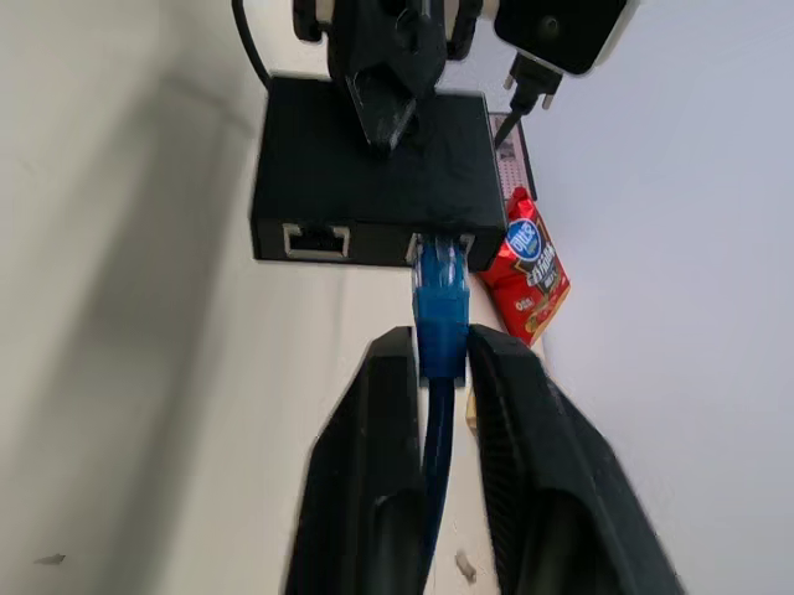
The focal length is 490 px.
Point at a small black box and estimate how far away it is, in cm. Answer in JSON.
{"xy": [335, 201], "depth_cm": 11.2}
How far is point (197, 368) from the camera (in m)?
0.193
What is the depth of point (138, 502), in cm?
15.6
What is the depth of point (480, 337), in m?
0.092
